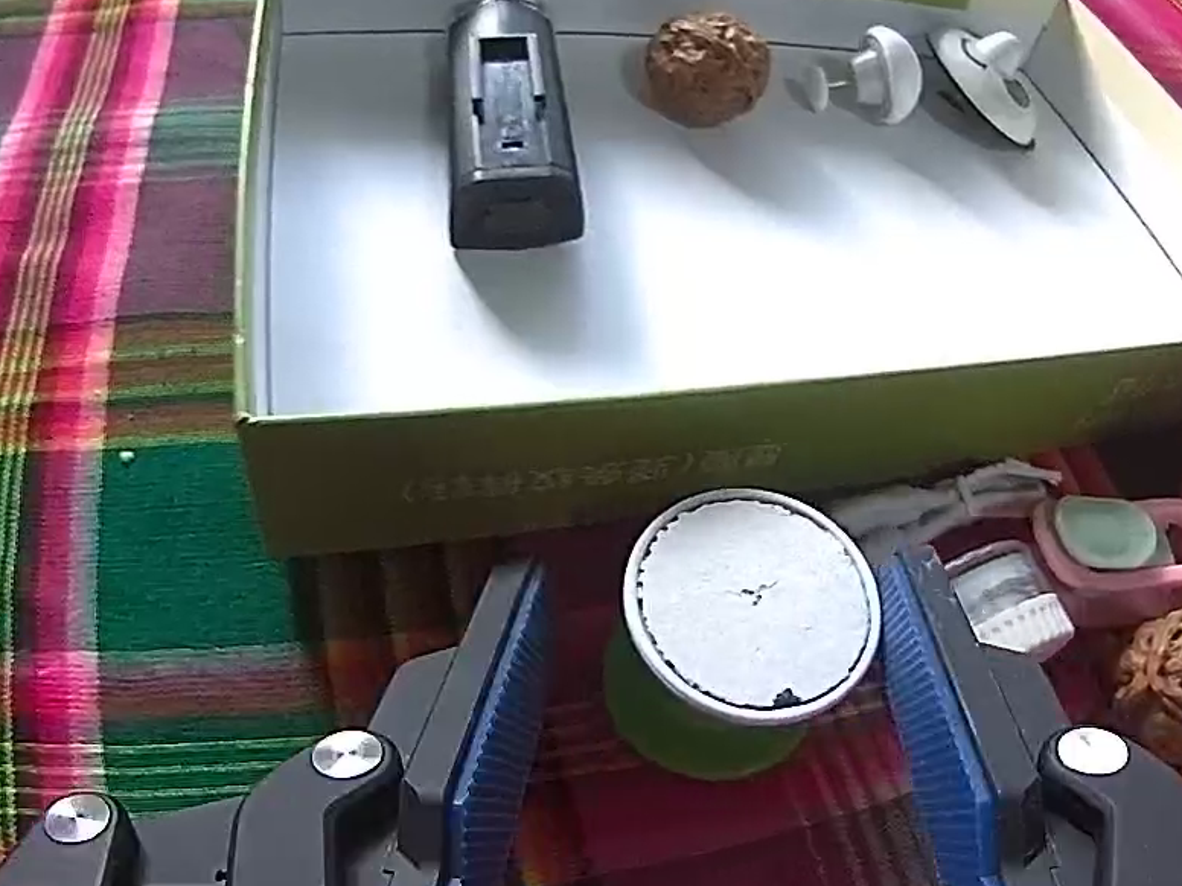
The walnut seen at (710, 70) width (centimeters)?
My estimate is 3.0 centimeters.
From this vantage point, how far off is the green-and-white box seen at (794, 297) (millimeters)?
Maybe 198 millimeters.
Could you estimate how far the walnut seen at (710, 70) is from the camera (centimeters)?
I'd estimate 21.4 centimeters.
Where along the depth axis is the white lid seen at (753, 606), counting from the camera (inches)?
Approximately 4.0 inches.
